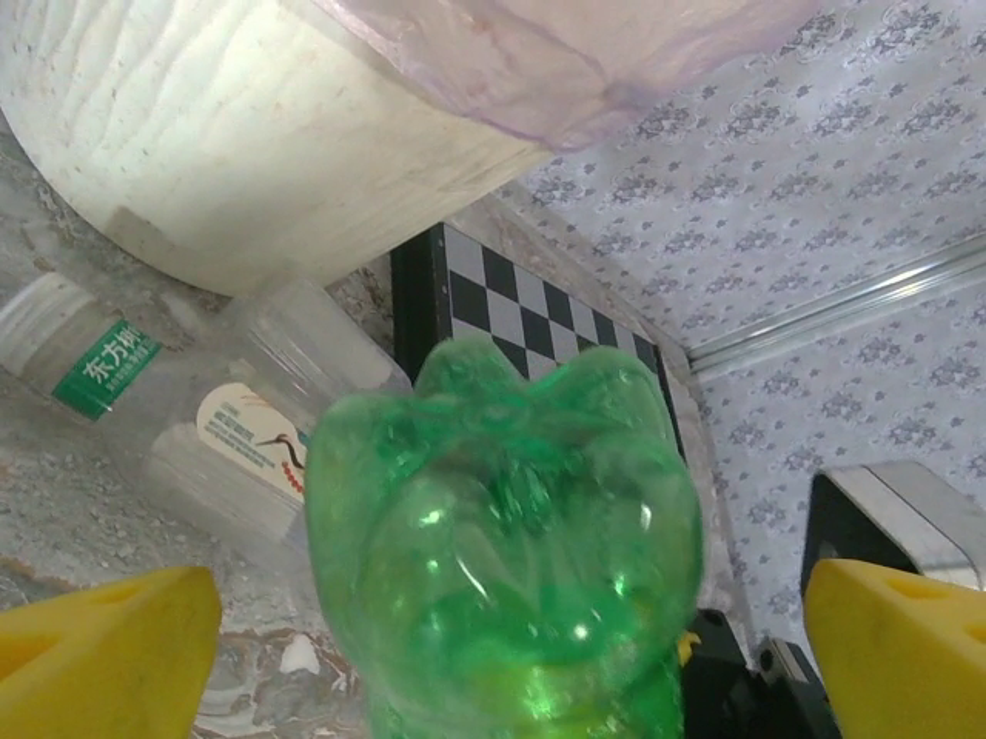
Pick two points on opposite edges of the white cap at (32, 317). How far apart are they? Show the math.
True size ≈ 1.8 cm
Edges: (13, 299), (51, 335)
Apparent size = √((51 − 13)² + (335 − 299)²) = 52 px
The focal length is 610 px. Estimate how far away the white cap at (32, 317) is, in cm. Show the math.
Distance from the camera = focal length × true size / apparent size = 610 × 1.8 / 52 = 21.1 cm
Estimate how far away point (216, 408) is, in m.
0.24
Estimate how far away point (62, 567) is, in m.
0.23
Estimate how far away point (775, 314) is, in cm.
86.1
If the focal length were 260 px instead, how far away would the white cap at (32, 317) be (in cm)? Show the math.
Distance from the camera = focal length × true size / apparent size = 260 × 1.8 / 52 = 9.0 cm
